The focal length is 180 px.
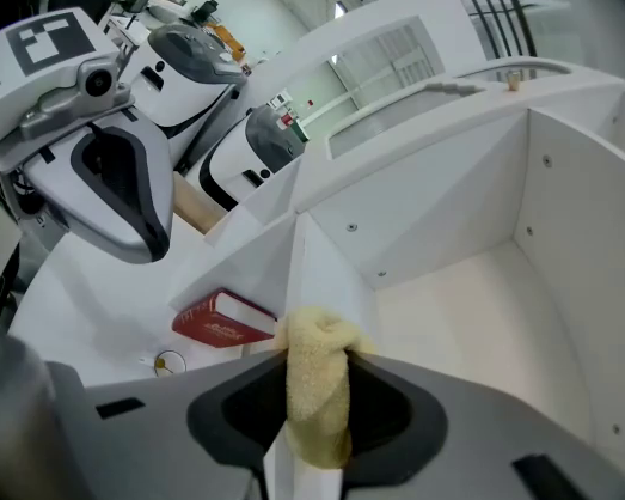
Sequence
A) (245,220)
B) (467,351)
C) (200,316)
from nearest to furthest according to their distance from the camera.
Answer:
(467,351) < (200,316) < (245,220)

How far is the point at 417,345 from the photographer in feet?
0.816

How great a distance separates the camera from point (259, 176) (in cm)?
91.5

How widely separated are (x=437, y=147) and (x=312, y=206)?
155 mm

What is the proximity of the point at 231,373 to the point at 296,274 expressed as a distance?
10.4 cm

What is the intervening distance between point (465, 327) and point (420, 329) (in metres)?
0.076

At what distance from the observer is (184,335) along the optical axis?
1.418ft

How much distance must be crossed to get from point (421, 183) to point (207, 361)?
2.212 feet

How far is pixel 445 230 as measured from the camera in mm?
229

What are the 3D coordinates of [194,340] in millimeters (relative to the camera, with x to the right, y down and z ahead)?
(-363, 266, 455)

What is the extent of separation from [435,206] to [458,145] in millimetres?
81

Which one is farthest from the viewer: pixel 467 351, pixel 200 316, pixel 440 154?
pixel 200 316

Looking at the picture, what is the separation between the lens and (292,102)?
4961mm

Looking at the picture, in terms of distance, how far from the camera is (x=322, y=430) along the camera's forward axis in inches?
2.66

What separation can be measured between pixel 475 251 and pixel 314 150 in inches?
14.06

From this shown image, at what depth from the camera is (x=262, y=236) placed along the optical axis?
254 millimetres

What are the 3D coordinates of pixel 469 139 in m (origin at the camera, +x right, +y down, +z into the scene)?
(0.163, -0.122, 0.137)

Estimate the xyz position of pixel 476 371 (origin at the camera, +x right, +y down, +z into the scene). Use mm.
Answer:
(238, 174, 168)

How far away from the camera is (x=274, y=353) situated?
0.092 metres

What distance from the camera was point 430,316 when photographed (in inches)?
10.34

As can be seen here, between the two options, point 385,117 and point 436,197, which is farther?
point 385,117

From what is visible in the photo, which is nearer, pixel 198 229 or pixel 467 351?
pixel 467 351

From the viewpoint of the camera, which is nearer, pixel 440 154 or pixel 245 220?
pixel 440 154
